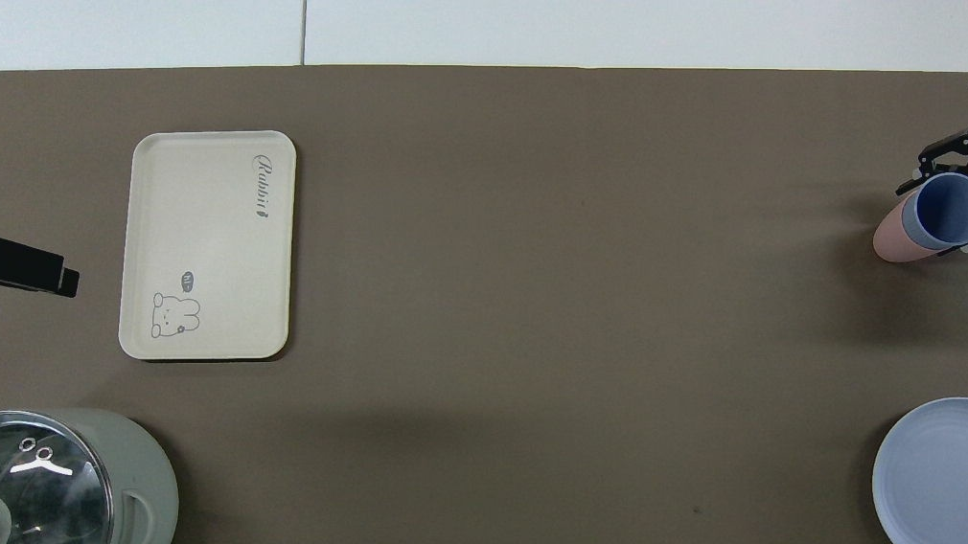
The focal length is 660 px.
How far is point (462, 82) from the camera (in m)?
0.90
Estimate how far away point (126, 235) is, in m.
0.87
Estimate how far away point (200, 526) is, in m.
0.82
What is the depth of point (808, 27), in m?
0.91
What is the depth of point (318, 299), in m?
0.86
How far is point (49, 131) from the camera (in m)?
0.89
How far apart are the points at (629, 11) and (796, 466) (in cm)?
66.0
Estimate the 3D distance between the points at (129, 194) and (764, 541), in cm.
94.9
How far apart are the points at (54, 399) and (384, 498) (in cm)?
44.9
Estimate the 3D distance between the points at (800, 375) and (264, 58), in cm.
84.3
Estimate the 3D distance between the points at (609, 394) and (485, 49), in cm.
50.3
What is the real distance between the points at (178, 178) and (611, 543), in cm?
75.1
